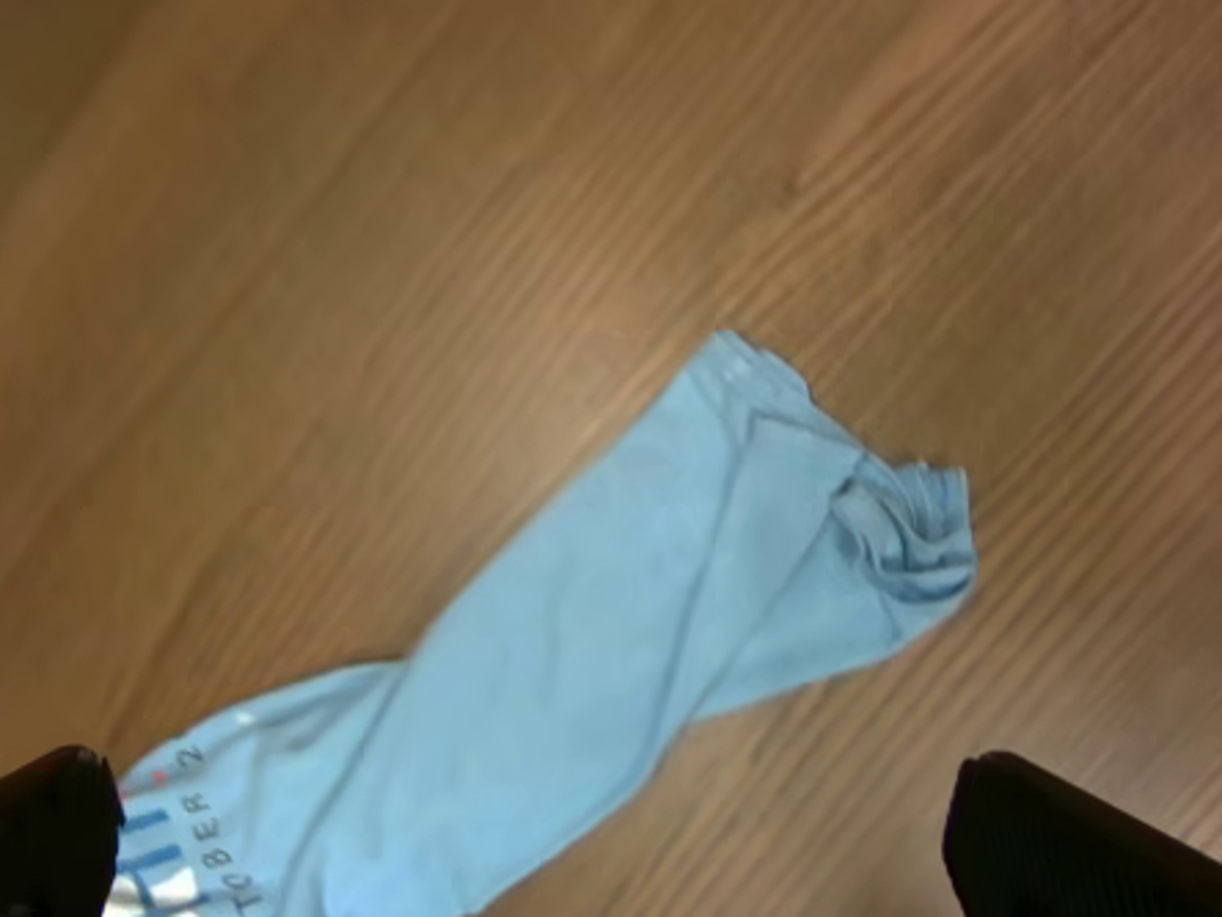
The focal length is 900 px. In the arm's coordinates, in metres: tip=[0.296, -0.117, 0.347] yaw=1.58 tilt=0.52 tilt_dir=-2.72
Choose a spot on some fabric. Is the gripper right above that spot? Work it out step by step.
Fabric: pixel (744, 557)
Going straight down, the gripper lands at: (691, 575)
Offset right in the image: about 0.024 m
Offset up in the image: about 0.010 m
Image right, in the arm's axes = (cos(yaw), sin(yaw)) = (cos(1.58), sin(1.58)) = (-0.009, 1.000)
Image up, in the arm's axes = (-sin(yaw), cos(yaw)) = (-1.000, -0.009)
Move = offset right * image right + offset up * image up = 0.024 * (-0.009, 1.000) + 0.010 * (-1.000, -0.009) = (-0.010, 0.024) m
Goal = tip + move = (0.296, -0.117) + (-0.010, 0.024) = (0.286, -0.093) m
Length of the move = sqrt((-0.010)^2 + 0.024^2) = 0.026 m
Lined up (within 0.02 m)? 0.026 >= 0.02, so no
